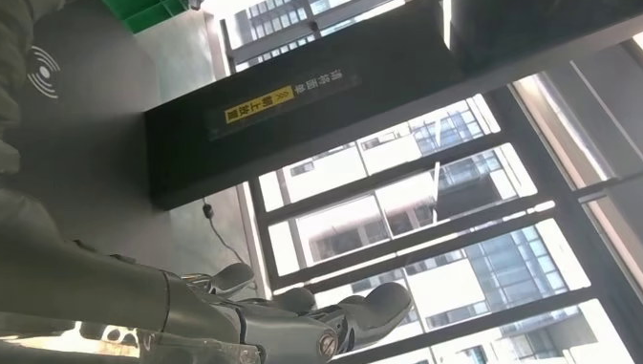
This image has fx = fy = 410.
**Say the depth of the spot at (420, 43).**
48.7 cm

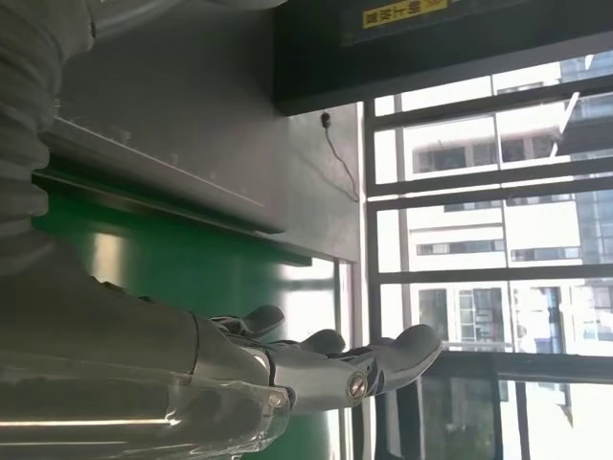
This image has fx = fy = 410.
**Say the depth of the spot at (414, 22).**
43.0 cm

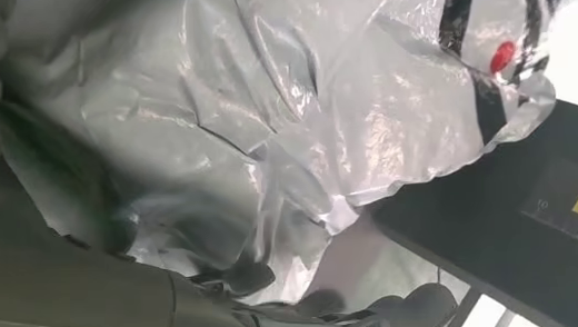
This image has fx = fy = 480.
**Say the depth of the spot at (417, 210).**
33.7 cm

